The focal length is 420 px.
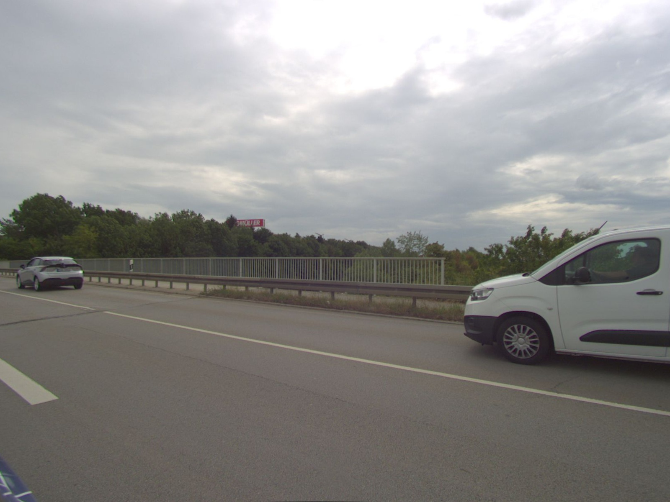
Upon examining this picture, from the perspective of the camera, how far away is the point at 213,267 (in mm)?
20628

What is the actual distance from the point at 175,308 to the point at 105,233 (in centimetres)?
6520

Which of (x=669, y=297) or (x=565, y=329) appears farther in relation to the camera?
(x=565, y=329)

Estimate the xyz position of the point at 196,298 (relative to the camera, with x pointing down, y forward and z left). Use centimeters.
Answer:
(160, 1425, 478)

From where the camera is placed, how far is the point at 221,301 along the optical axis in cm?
1312

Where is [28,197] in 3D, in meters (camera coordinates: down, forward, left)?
(-8.85, 69.29, 52.11)

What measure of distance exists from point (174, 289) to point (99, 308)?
5.51 metres

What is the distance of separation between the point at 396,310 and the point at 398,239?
1412 inches

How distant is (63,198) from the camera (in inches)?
2835

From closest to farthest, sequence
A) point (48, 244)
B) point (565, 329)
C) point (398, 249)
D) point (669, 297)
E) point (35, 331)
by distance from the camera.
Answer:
point (669, 297) < point (565, 329) < point (35, 331) < point (398, 249) < point (48, 244)

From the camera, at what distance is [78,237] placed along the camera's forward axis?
58609 mm

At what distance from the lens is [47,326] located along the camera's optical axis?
28.8 ft

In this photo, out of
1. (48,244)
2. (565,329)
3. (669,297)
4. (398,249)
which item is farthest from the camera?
(48,244)

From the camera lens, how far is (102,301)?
528 inches

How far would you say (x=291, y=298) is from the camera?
12.6 meters

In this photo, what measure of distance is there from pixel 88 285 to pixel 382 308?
47.5ft

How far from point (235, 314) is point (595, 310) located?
7767mm

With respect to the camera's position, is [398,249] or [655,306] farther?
[398,249]

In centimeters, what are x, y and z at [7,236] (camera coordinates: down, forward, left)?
(-216, 6485, 5221)

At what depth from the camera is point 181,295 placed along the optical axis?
15036 mm

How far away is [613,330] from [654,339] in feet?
1.26

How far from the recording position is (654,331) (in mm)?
4881

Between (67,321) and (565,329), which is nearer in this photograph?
(565,329)
